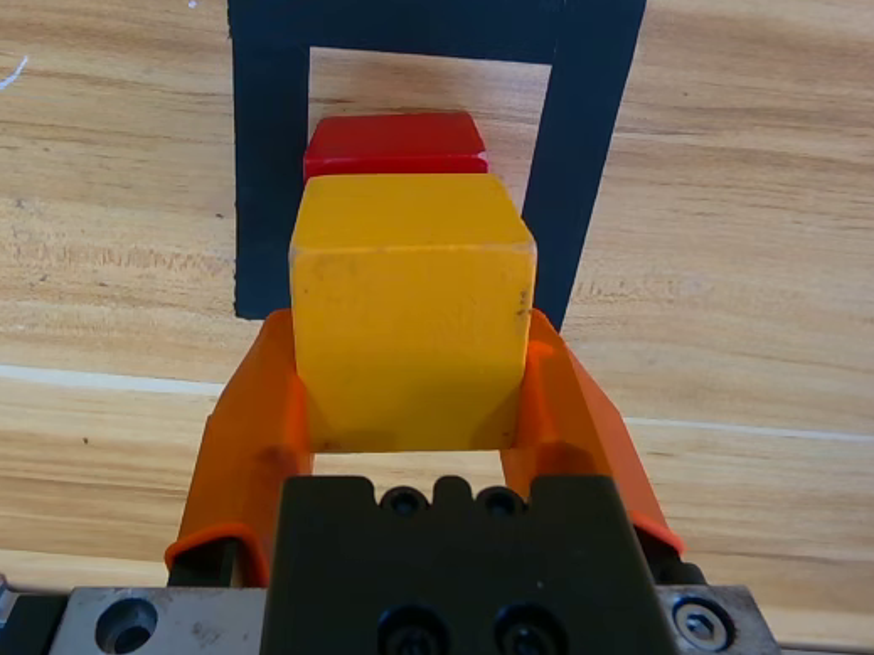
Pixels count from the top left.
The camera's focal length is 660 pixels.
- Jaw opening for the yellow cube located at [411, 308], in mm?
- Approximately 39mm.
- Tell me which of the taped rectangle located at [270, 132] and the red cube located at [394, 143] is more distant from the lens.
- The taped rectangle.
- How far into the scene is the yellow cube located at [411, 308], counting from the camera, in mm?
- Approximately 108mm.
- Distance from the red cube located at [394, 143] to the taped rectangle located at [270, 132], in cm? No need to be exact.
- Approximately 5cm.
